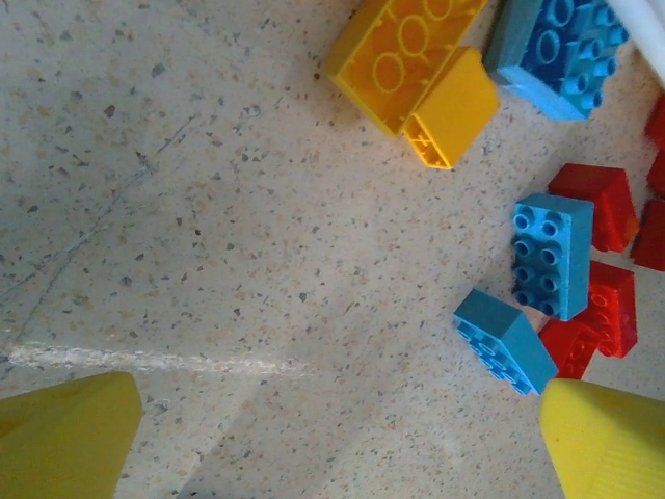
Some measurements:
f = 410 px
Query: An instruction says 'move ___ from the yellow lego near (396, 46) to reach the blue lego near (497, 330)' in the camera's view. Which word would make it wrong, right or left?
A) right
B) left
Result: B
Query: Which direction in the picture, right or left, would the blue brick near (553, 47) travel if it were pushed directly away from the gripper?
A) right
B) left
Result: A
Query: If we want the blue lego near (497, 330) and the yellow lego near (396, 46) less likely to touch, which way should the yellow lego near (396, 46) be nudged sideways in the picture, right or left?
A) right
B) left
Result: B
Query: Sliding a ruler held flat across the picture from its bottom edge upward, which of the yellow lego near (396, 46) or the blue lego near (497, 330) does the ruler reach first?
A) the yellow lego
B) the blue lego
Result: B
Query: As the camera sees it, are both 'the gripper isn't left of the blue brick near (553, 47)' and 'the blue brick near (553, 47) isn't right of the gripper' true?
A) no
B) yes
Result: A
